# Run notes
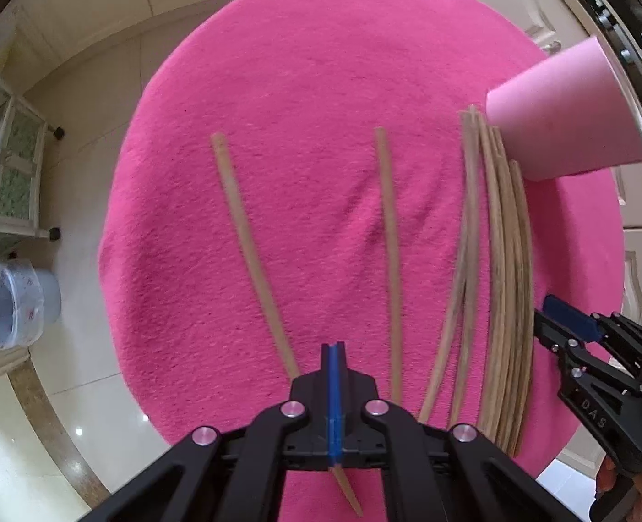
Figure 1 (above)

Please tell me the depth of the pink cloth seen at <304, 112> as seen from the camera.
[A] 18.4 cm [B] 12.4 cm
B
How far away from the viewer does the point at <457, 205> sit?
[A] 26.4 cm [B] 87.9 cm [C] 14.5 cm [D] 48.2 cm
C
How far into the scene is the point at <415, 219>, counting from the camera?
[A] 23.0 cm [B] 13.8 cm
B
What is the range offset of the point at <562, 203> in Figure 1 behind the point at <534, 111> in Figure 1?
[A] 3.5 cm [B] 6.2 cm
B
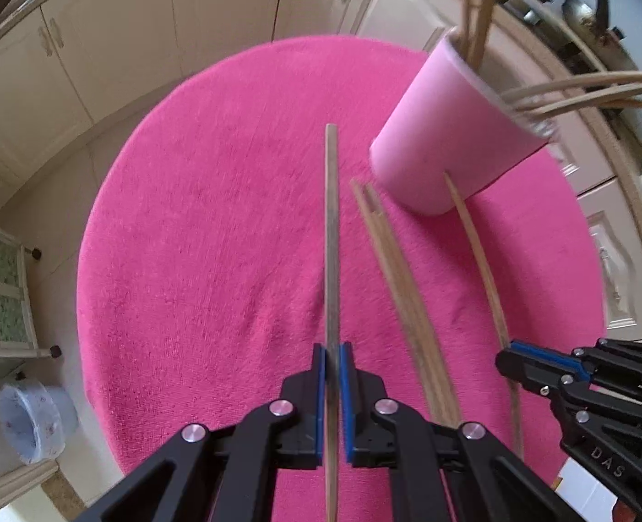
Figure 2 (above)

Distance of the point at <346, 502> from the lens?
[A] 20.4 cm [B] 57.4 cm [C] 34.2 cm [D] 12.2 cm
D
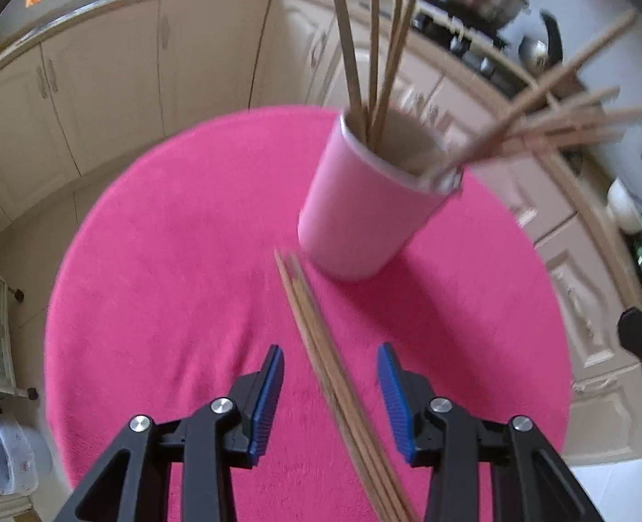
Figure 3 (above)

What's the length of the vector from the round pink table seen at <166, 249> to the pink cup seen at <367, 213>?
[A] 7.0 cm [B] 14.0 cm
B
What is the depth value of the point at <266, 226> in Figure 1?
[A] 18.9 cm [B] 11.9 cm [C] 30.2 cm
B
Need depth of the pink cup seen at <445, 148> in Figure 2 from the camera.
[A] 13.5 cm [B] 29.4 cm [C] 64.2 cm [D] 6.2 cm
A
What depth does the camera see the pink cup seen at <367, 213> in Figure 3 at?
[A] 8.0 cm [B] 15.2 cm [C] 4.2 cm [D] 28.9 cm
B
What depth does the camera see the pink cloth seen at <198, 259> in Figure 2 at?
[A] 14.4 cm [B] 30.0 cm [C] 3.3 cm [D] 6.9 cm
A
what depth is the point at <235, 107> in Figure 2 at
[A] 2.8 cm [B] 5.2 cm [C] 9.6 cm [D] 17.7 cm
D
